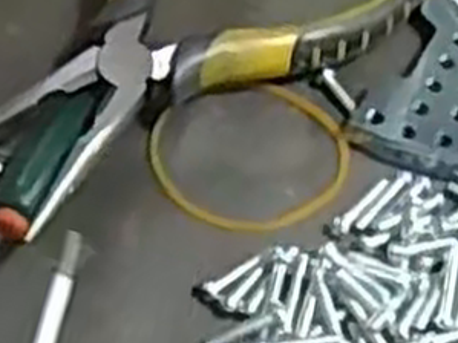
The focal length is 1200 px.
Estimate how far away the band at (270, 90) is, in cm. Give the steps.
Endpoints: (145, 158), (351, 158)
Physical size ≈ 5.9 cm
Size in pixels = 351 − 145 = 206 px
Distance = focal length × physical size ÷ size in pixels = 1200 × 5.9 ÷ 206 = 34.4 cm
